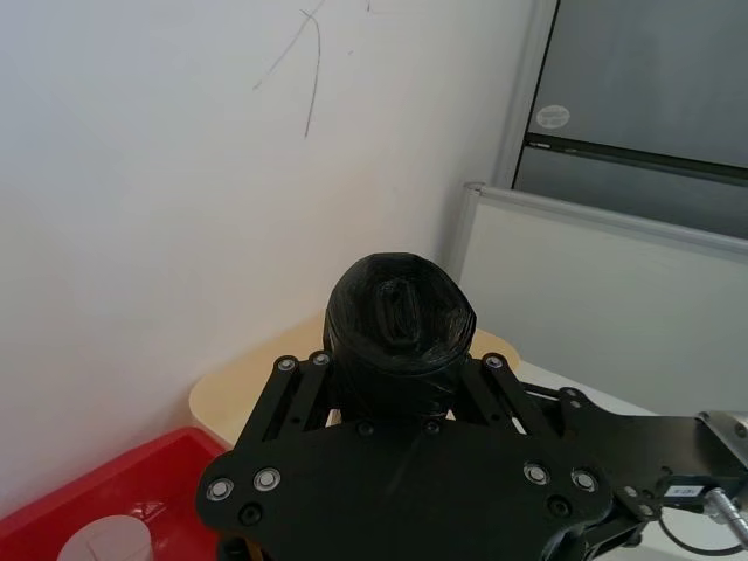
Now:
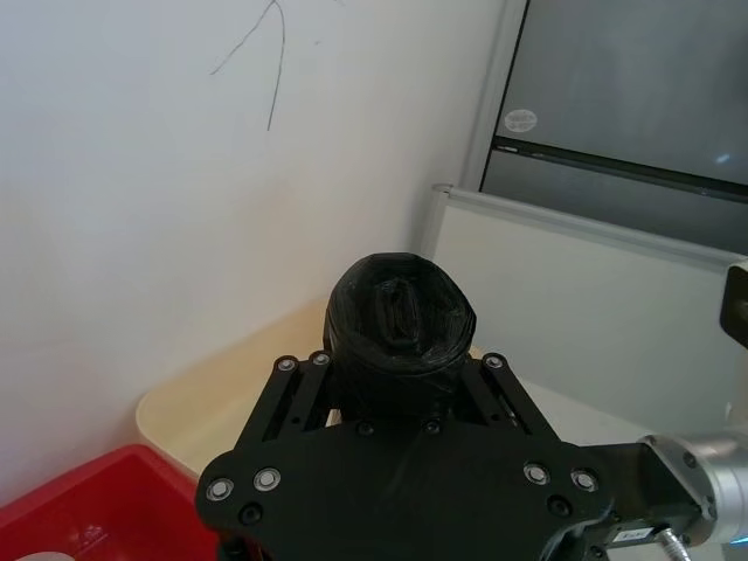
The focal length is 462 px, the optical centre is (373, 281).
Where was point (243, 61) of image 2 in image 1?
[283, 74]
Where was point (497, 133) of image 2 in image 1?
[529, 130]
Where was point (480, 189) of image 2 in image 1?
[513, 187]
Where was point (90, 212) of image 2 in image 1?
[151, 215]
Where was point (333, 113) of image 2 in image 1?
[366, 118]
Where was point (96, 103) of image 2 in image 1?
[156, 119]
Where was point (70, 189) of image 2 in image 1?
[134, 196]
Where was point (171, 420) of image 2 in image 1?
[219, 407]
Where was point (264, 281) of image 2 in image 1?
[303, 278]
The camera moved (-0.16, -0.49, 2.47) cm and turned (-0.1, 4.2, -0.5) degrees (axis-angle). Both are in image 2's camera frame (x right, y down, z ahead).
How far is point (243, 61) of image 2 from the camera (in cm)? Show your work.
Same point in image 1: (283, 74)
Lens distortion: small
Corrected for the turn = (283, 74) rotated by (0.1, -4.2, 0.5) degrees = (249, 69)
Disparity in y = 69 − 61 = 8 px, too small to triangulate
Depth ≈ 38.5 cm
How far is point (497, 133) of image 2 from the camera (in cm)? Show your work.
Same point in image 1: (529, 130)
Lens distortion: small
Corrected for the turn = (529, 130) rotated by (0.1, -4.2, 0.5) degrees = (493, 134)
Disparity in x = 493 − 497 = -4 px, too small to triangulate
Depth ≈ 121.8 cm
